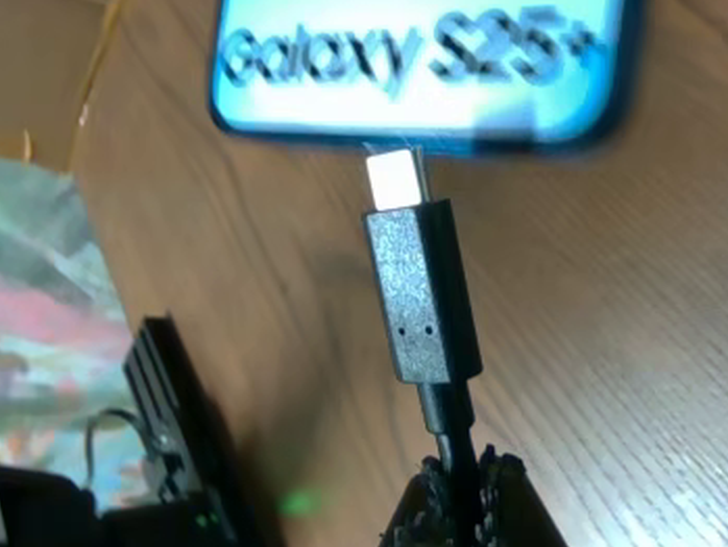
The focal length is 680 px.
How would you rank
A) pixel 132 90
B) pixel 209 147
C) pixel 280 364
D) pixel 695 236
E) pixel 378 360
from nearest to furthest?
1. pixel 695 236
2. pixel 378 360
3. pixel 280 364
4. pixel 209 147
5. pixel 132 90

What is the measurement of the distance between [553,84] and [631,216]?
0.210 m

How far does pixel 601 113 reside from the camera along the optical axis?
79 millimetres

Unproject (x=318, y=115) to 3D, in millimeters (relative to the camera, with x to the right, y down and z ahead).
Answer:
(-7, -24, 105)

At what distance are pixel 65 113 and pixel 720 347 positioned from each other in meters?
0.787

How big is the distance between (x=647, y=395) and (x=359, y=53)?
212mm

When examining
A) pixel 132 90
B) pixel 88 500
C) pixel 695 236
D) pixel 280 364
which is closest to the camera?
pixel 695 236

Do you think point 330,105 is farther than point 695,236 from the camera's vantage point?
No

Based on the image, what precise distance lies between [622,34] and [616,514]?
23.8 centimetres

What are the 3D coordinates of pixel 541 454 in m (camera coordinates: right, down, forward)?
(0.080, 0.081, 0.297)

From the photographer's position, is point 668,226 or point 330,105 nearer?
point 330,105

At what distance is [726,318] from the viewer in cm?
23.8

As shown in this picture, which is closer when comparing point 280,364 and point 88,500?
point 88,500

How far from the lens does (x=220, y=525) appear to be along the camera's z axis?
0.458m

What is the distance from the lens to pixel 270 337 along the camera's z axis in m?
0.479

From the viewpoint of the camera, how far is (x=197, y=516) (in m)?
0.454

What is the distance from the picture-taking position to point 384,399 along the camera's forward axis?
38.2 cm

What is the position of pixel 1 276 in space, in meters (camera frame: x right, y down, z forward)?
(-0.463, 0.004, 0.934)

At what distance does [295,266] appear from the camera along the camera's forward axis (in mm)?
464

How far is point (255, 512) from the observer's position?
472 millimetres

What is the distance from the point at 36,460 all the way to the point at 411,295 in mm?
1206

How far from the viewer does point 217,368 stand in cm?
53.0

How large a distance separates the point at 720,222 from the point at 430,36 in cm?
19.6
